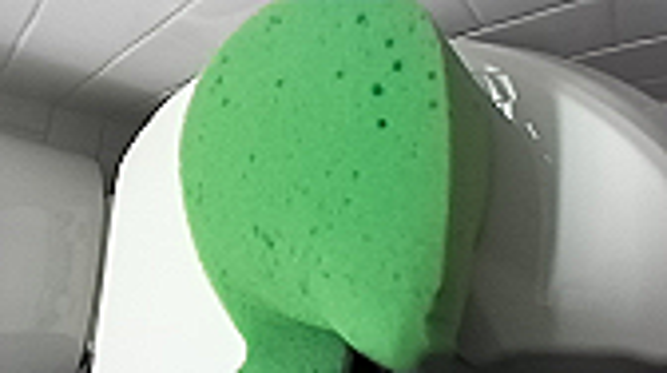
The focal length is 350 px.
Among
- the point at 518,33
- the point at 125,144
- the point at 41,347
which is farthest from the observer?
the point at 125,144

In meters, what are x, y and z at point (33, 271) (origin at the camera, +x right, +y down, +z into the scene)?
(-0.346, 0.098, 0.410)

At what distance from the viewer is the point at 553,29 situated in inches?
10.34

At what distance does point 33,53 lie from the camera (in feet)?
1.341

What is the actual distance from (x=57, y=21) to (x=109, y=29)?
0.049m

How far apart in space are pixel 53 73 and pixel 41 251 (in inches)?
9.24

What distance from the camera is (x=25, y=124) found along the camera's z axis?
0.561 metres

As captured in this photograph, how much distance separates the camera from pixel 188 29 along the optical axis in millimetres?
331

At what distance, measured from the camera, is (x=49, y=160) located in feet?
1.509

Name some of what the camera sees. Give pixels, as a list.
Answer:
- sponge (319, 188)
- white lid (164, 287)

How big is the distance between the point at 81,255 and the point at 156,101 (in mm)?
239

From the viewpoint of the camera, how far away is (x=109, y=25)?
1.106ft

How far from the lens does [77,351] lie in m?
0.449

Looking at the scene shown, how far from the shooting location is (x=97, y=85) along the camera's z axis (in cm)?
48.2

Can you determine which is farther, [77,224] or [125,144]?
[125,144]

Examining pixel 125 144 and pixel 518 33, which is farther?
pixel 125 144

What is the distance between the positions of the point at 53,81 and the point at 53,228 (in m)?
0.214

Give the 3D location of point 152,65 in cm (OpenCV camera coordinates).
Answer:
(-20.2, -14.7, 40.8)
